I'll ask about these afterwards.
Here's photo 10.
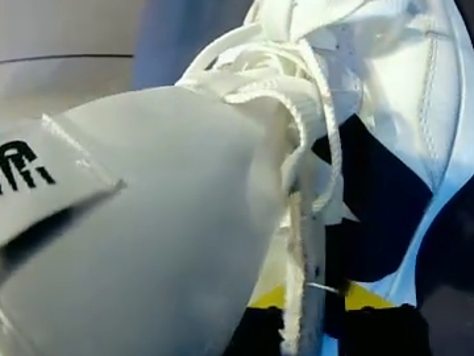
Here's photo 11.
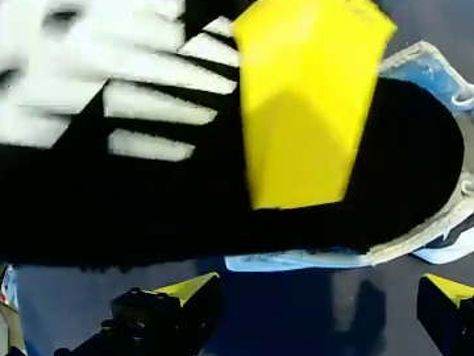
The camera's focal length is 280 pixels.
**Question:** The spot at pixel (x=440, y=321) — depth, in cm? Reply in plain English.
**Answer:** Roughly 6.7 cm from the viewpoint.

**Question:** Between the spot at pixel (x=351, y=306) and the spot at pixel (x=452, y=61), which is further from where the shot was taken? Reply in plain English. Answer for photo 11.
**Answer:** The spot at pixel (x=452, y=61) is deeper.

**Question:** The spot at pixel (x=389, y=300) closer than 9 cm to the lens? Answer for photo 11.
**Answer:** no

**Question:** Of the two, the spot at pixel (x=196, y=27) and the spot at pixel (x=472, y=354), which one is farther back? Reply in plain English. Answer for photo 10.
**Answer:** The spot at pixel (x=196, y=27).

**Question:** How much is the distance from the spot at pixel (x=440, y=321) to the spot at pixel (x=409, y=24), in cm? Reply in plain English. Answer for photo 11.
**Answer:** ~30.0 cm

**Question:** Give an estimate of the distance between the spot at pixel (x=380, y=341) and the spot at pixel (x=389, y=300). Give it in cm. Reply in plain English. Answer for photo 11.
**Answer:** Around 3.2 cm.

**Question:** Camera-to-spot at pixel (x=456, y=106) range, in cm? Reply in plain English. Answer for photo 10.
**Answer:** Its depth is about 7.9 cm.

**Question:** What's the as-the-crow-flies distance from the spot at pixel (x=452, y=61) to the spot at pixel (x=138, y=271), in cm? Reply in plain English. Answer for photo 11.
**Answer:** approx 36.1 cm

